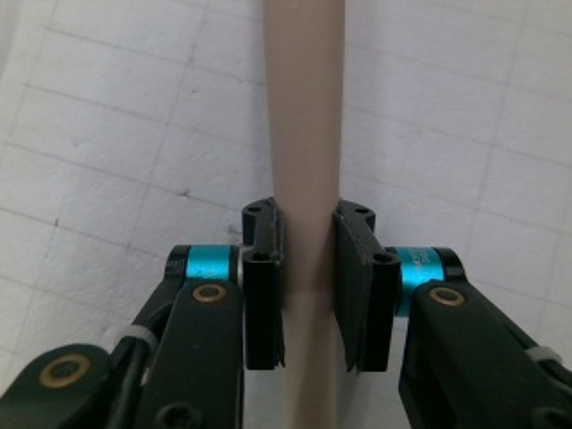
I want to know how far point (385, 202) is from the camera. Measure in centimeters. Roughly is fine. About 11 centimeters.
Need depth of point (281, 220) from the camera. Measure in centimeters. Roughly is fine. About 8 centimeters.
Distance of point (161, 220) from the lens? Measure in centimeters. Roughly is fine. About 11 centimeters.
